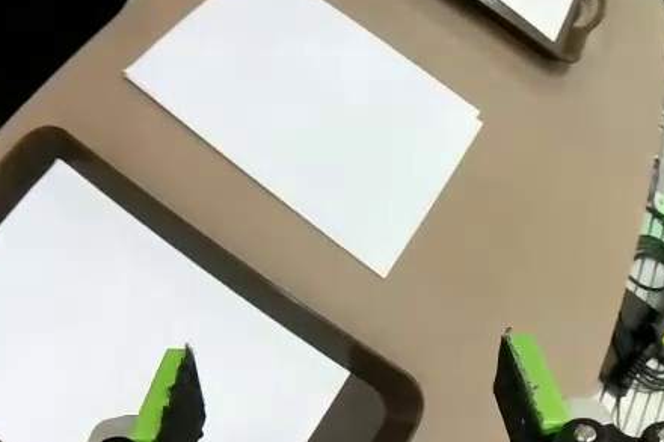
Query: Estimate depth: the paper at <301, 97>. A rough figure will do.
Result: That's 51 cm.
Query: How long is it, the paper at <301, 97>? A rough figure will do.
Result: Maybe 30 cm.
